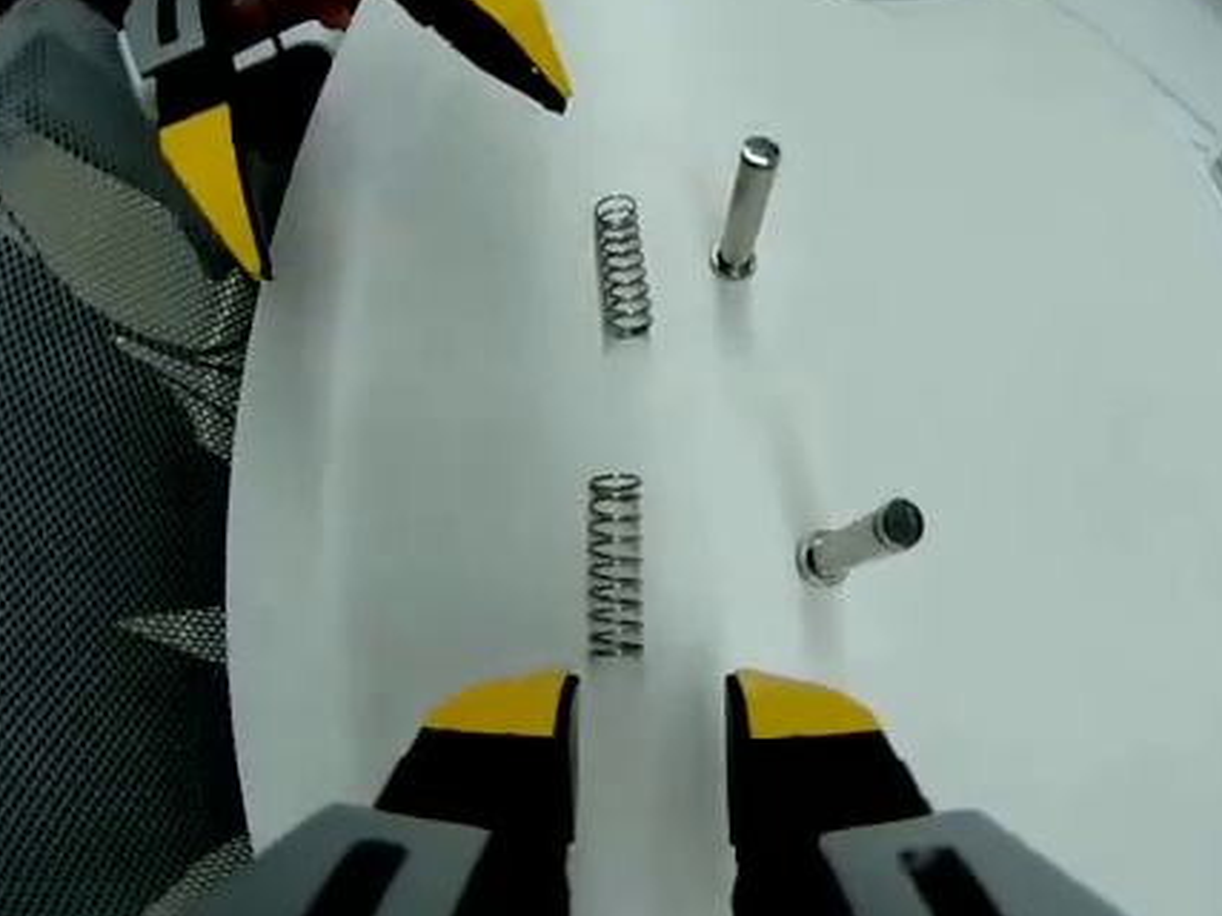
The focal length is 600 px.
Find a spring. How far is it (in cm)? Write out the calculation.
Position in the image: (616, 493)
Opposite edges: (615, 473), (615, 656)
Size in the image = 656 - 473 = 183 px
Actual size ≈ 5.4 cm
Depth = focal length · actual size / size in the image = 600 · 5.4 / 183 = 17.7 cm
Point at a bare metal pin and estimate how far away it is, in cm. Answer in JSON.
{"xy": [736, 256], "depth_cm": 20.0}
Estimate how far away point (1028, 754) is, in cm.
14.6
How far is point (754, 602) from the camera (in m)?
0.167
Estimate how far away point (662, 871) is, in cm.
13.3
